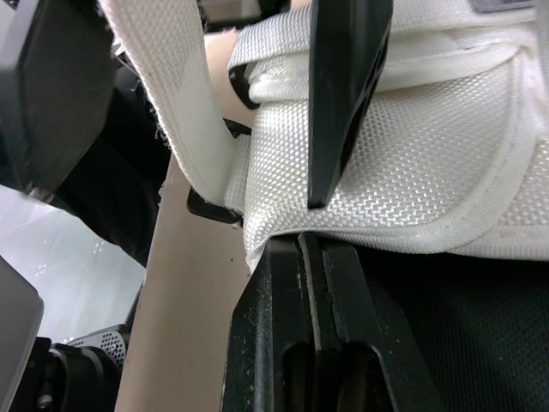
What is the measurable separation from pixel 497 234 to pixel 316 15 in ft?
0.207

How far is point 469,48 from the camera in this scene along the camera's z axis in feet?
0.302

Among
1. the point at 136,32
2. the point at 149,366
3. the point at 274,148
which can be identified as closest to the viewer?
the point at 136,32

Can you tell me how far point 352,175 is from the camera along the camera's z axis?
0.082m

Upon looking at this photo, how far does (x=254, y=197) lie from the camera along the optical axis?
90 millimetres

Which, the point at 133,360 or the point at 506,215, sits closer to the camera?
the point at 506,215

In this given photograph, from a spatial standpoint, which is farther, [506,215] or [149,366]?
[149,366]

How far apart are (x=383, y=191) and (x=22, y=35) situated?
0.081 meters

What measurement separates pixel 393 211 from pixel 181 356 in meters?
0.120

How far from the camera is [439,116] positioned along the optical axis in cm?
8.6

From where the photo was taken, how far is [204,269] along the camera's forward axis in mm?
168

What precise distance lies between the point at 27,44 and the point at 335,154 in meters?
0.065

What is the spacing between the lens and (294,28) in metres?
0.102

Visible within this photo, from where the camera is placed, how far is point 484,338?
7.8 cm

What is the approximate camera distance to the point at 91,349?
0.260 metres

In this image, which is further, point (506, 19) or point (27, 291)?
point (27, 291)

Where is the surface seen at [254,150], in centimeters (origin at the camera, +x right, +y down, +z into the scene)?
(-0.6, -1.5, 9.9)

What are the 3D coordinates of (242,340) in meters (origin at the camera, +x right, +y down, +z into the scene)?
(-0.006, 0.025, 0.059)

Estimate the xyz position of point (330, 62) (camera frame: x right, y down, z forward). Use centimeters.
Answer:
(1.2, -3.0, 7.4)

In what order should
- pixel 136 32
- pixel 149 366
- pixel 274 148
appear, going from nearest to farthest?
pixel 136 32
pixel 274 148
pixel 149 366

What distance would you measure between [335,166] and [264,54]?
52mm

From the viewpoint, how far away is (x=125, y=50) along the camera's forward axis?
6.3 centimetres

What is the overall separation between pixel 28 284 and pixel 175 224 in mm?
95
